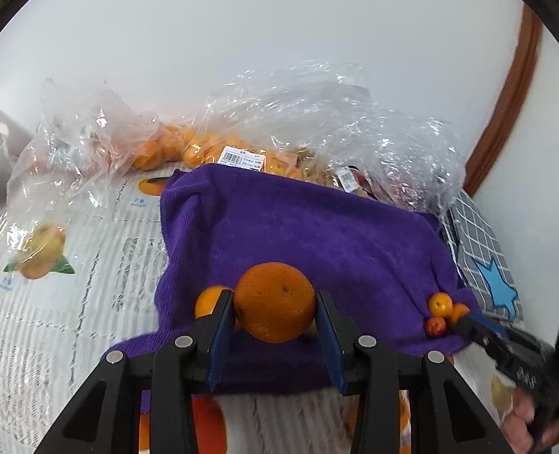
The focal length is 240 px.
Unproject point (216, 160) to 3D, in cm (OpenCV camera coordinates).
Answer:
(-8.2, -8.7, 29.4)

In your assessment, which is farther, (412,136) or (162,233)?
(412,136)

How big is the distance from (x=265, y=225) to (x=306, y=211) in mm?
61

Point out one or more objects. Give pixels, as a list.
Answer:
- clear plastic fruit bags [317,122]
- bench cover [8,283]

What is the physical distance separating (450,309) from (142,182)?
1.261 feet

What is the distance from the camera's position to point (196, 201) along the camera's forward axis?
0.198 meters

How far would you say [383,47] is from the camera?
1.007ft

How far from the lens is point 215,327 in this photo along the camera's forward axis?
8.4 centimetres

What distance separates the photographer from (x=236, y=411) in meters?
0.115

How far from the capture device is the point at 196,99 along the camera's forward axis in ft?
1.025

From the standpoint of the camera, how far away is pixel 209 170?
24.1 cm

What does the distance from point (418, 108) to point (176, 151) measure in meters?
0.478

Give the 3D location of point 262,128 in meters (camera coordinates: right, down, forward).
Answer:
(-0.025, -0.145, 0.329)

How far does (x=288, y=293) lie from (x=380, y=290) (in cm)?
16.1

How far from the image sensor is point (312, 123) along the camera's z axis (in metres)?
0.349

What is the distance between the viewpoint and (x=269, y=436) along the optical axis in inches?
4.19

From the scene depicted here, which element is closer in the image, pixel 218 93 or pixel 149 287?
pixel 149 287

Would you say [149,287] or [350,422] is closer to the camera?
[350,422]
